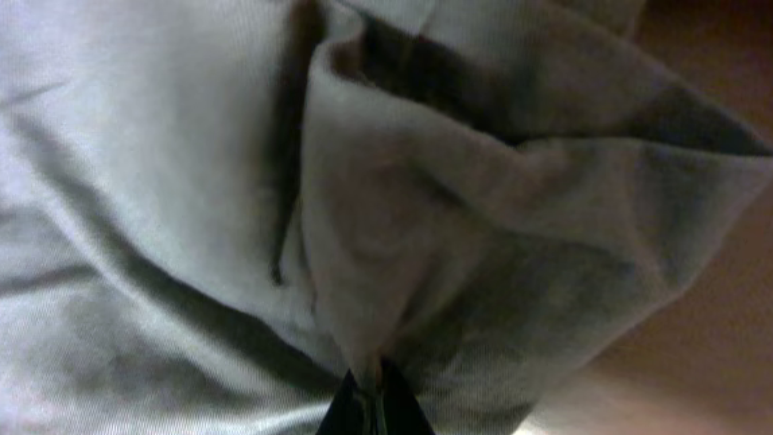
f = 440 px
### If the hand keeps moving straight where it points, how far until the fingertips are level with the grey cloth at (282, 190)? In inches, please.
Approx. 1.3 inches.

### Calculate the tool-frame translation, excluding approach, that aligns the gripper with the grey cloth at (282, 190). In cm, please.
2.2 centimetres to the left; 3.7 centimetres up.

